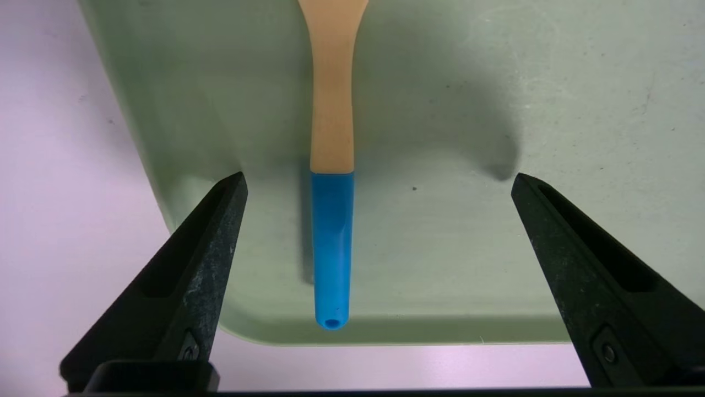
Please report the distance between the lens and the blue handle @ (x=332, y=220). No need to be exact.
12 centimeters.
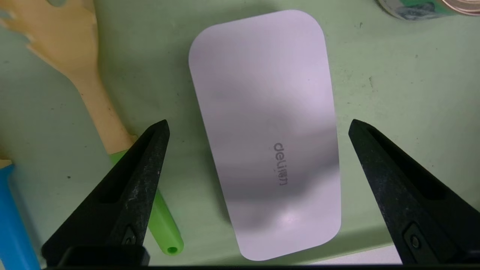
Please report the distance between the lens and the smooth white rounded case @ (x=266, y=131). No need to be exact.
11 centimeters.
